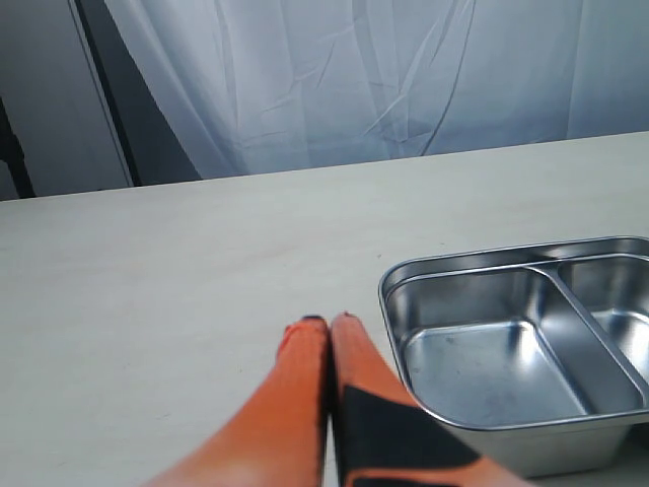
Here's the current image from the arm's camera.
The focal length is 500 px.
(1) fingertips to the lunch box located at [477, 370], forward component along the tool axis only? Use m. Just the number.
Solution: 0.195
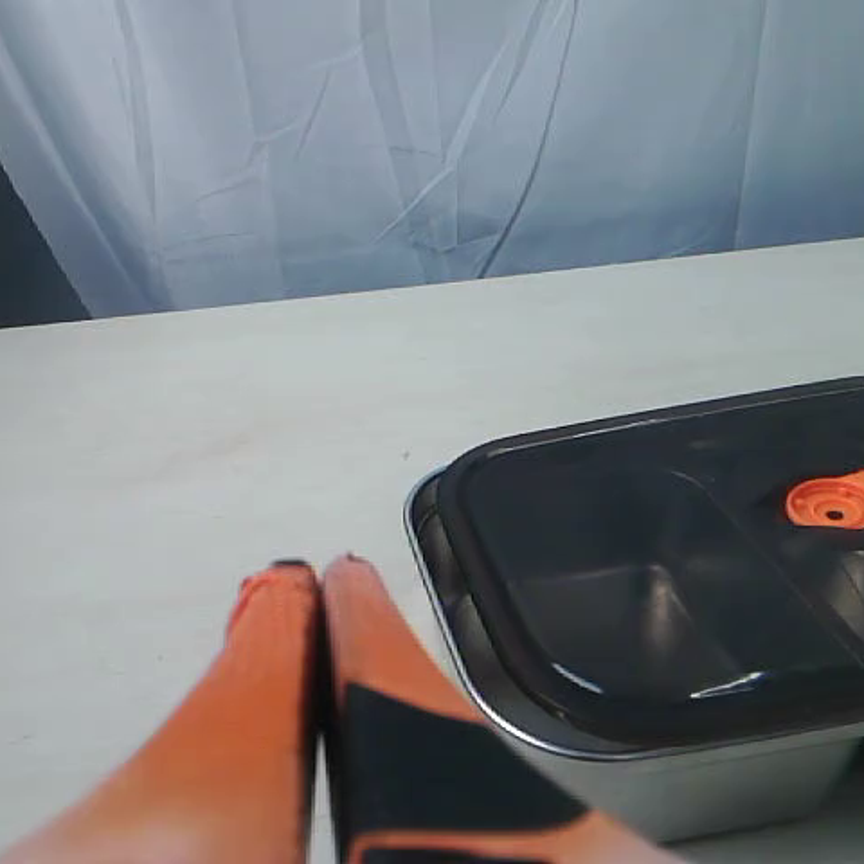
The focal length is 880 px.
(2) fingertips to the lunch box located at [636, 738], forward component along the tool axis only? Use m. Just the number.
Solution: 0.094
